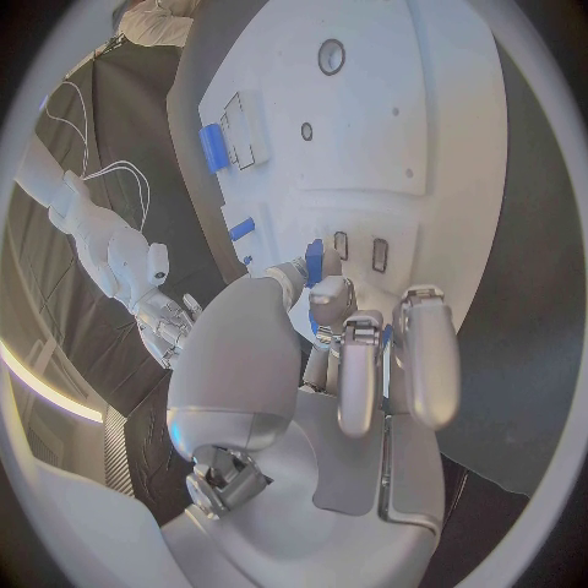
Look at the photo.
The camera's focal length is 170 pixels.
The depth of the spot at pixel (300, 161) is 130 mm.
The distance from the camera to the spot at pixel (210, 191) is 336 mm.
Comparing how far the spot at pixel (289, 235) and the spot at pixel (343, 124) are from the camera, the nearer is the spot at pixel (343, 124).
From where the picture was taken, the spot at pixel (435, 232) is about 84 mm away.
From where the picture was taken, the spot at pixel (201, 153) is about 288 mm away.
Measured from the camera, the spot at pixel (354, 277) is 151 mm away.
